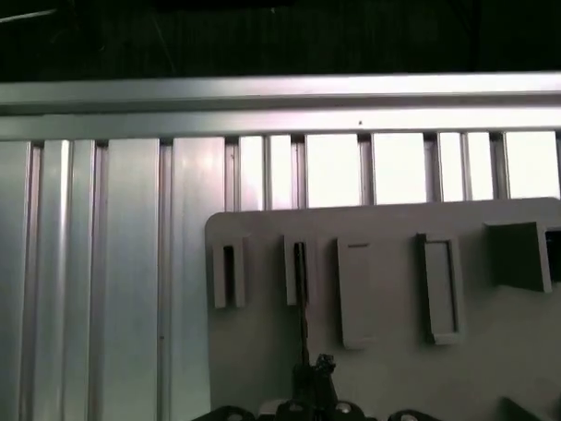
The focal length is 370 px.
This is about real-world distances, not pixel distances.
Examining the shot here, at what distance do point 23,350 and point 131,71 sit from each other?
96.7cm

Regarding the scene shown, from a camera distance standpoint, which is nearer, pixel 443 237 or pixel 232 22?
pixel 443 237

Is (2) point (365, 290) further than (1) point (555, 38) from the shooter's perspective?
No

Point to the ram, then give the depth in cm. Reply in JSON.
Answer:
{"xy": [303, 308], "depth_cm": 18.5}

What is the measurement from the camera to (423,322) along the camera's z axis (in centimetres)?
20.4

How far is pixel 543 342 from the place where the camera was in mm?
206

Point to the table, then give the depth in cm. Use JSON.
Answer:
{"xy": [119, 263], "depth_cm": 20.8}

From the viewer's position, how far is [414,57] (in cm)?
101.8

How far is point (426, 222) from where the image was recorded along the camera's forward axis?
0.681 feet

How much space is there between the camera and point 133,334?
20.6 cm

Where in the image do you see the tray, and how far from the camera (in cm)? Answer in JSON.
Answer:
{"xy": [395, 374], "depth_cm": 20.3}

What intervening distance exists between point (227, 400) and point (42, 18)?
1.215 m

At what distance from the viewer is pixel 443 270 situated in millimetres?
198

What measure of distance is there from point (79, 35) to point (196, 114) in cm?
104.1

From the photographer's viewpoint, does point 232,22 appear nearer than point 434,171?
No

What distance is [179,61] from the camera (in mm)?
1009

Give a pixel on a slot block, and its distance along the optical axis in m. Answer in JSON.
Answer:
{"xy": [291, 273], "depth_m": 0.188}

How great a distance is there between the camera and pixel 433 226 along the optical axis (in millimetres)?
207

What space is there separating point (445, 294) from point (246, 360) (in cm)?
11.4

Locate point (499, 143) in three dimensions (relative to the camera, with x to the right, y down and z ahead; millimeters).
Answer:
(132, -40, 220)

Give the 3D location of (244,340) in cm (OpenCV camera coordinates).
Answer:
(-2.0, 7.2, 20.2)
